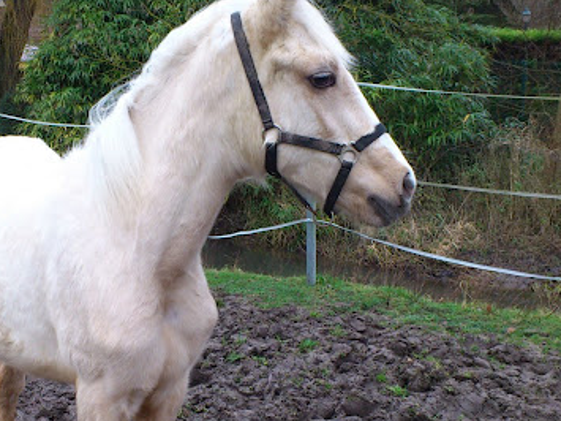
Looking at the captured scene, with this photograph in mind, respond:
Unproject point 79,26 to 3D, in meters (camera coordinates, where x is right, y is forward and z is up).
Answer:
(-2.76, 10.52, 2.53)

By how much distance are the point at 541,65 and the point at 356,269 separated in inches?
324

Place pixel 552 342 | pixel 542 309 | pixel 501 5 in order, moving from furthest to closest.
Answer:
pixel 501 5
pixel 542 309
pixel 552 342

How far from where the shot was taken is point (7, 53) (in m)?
13.3

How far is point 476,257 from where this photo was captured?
8835 mm

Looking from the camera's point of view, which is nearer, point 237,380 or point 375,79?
point 237,380

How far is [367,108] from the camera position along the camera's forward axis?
6.65 ft

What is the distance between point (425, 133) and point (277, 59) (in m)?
8.08

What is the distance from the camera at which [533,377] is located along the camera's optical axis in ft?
13.6

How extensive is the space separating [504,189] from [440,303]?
3.70 meters

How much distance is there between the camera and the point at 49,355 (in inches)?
88.8

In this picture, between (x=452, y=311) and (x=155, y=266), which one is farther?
(x=452, y=311)

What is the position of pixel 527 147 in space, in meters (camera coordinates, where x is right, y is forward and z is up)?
(2.84, 9.35, 0.70)

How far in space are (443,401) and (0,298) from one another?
90.4 inches

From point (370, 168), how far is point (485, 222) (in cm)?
746

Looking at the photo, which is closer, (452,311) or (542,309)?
(452,311)

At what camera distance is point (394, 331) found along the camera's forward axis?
4.82 metres

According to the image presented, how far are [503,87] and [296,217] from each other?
6.82 meters

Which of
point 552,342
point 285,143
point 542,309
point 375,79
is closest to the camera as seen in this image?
point 285,143

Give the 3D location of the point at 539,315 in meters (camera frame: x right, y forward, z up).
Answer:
(1.82, 5.61, -0.75)

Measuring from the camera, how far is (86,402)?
2027 millimetres

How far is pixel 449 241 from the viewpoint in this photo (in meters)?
8.93

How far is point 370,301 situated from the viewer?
5676 mm
